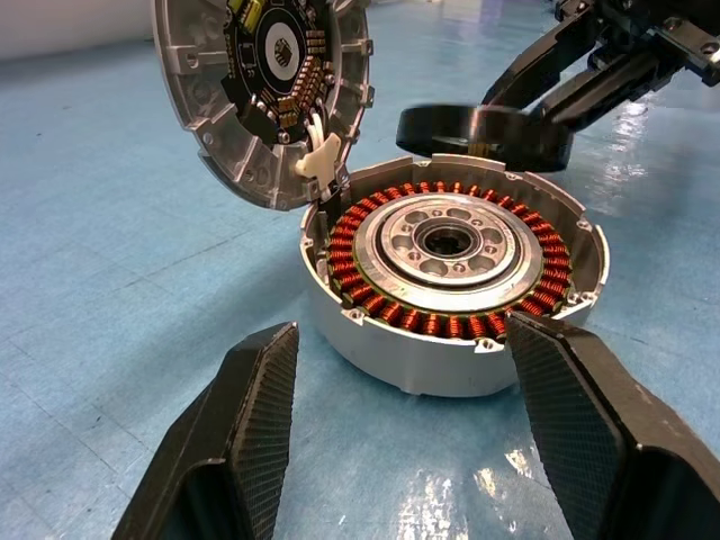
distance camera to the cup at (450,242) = 15.4 centimetres
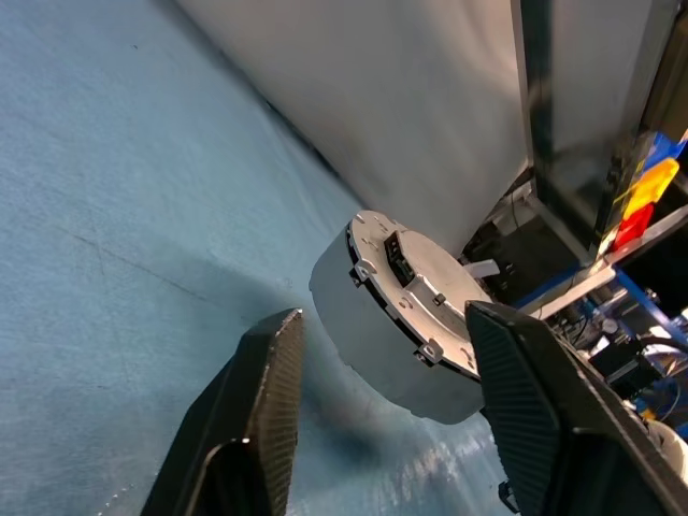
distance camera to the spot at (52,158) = 15.0 centimetres
